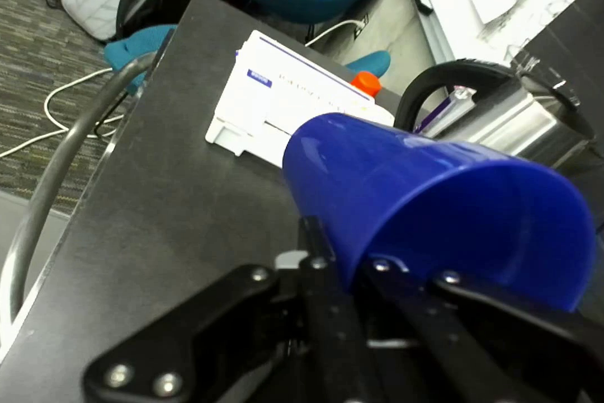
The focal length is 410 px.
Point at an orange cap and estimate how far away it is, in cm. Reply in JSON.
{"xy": [367, 82], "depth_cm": 76.9}
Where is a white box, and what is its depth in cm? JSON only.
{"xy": [279, 89], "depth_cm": 55.9}
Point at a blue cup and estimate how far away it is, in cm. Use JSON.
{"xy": [358, 162], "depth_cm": 15.8}
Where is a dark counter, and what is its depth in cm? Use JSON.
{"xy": [184, 224], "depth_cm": 44.2}
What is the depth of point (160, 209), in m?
0.440
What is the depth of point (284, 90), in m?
0.561
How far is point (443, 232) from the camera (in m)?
0.197
